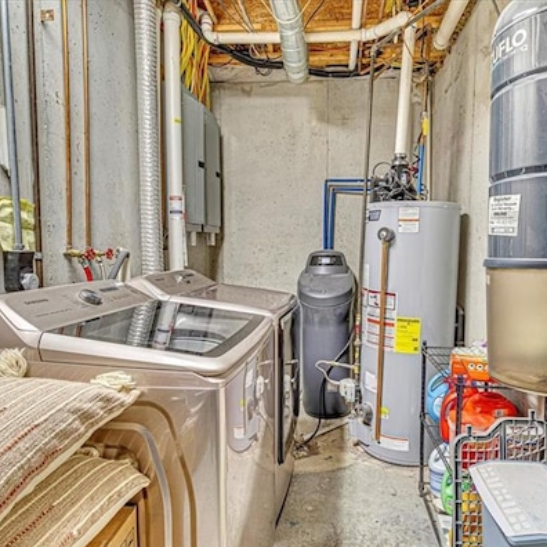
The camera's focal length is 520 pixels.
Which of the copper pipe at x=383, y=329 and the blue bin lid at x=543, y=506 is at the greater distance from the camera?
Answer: copper pipe
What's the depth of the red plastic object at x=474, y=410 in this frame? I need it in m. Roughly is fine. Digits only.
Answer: 1.8
